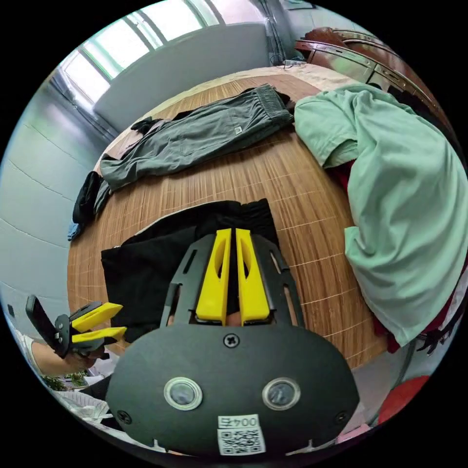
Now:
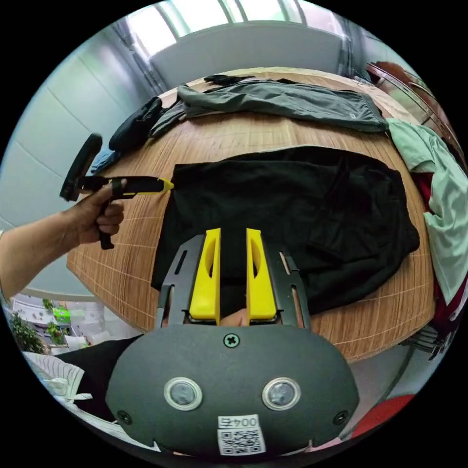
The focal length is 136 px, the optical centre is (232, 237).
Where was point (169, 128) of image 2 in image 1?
[106, 203]
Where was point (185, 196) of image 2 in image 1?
[113, 274]
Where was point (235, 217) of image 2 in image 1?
[132, 289]
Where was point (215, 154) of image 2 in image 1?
[125, 234]
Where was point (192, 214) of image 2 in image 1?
[118, 286]
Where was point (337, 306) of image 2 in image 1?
hidden
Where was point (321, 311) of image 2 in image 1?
hidden
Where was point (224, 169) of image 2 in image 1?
[124, 254]
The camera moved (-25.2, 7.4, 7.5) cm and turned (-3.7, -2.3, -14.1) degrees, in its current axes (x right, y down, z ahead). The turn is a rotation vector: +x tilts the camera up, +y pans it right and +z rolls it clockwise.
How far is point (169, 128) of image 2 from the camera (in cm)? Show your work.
In image 1: (106, 203)
Lens distortion: too large to triangulate
Estimated depth ≈ 35.6 cm
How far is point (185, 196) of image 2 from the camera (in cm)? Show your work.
In image 1: (113, 274)
Lens distortion: too large to triangulate
Estimated depth ≈ 23.3 cm
